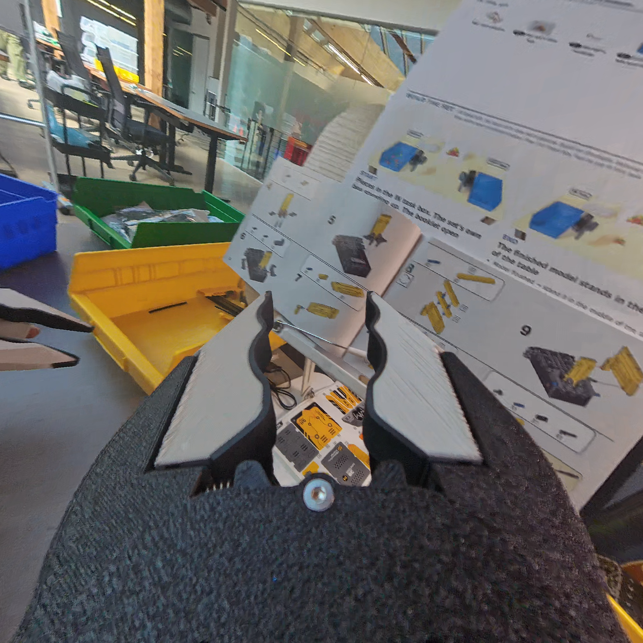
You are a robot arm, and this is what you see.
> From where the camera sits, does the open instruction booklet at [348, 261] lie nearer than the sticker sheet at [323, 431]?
yes
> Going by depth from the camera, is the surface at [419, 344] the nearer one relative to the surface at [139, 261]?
yes
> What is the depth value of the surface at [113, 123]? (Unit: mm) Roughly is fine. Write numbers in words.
two thousand eight hundred fourteen millimetres
